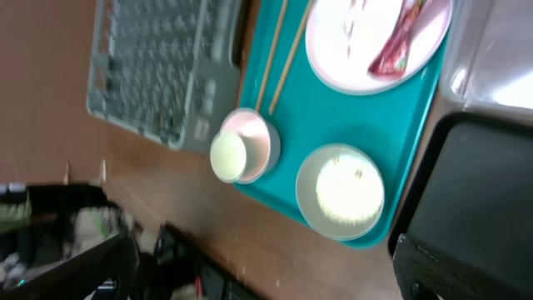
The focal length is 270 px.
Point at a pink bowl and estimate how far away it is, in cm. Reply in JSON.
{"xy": [245, 122], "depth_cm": 45.5}
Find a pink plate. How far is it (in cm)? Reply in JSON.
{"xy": [341, 71], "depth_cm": 38.7}
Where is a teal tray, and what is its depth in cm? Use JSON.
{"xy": [321, 117], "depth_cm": 41.4}
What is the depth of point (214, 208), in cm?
56.7
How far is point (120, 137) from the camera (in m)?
0.846
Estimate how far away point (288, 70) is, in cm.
45.1
